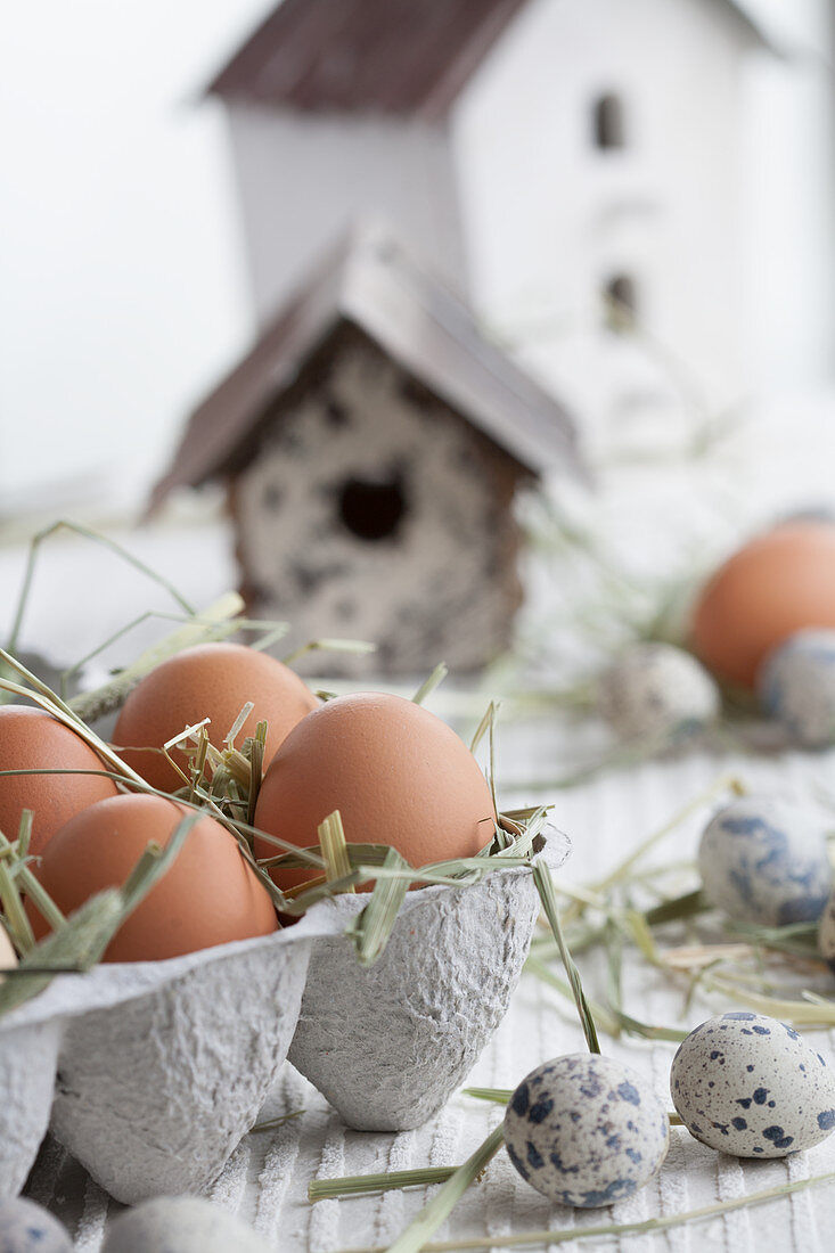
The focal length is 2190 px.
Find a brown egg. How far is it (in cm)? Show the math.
Position in the image: (177, 899)
Edge pixels: (47, 849), (275, 914)
Size in the image = √((275 - 47)² + (914 - 849)²) = 237 px
Real size ≈ 4.0 cm
Depth = focal length × real size / size in the image = 2190 × 4.0 / 237 = 37.0 cm
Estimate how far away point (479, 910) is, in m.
0.39
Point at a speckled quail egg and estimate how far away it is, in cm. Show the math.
Position in the image: (586, 1130)
Edge pixels: (506, 1115), (668, 1144)
Size in the image = √((668 - 506)² + (1144 - 1115)²) = 165 px
Real size ≈ 2.9 cm
Depth = focal length × real size / size in the image = 2190 × 2.9 / 165 = 38.5 cm
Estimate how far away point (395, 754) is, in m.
0.39
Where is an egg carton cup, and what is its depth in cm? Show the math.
Position in the image: (416, 997)
Edge pixels: (326, 1099), (559, 834)
Size in the image = √((559 - 326)² + (1099 - 834)²) = 353 px
Real size ≈ 6.4 cm
Depth = focal length × real size / size in the image = 2190 × 6.4 / 353 = 39.7 cm
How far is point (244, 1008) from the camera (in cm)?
37.3
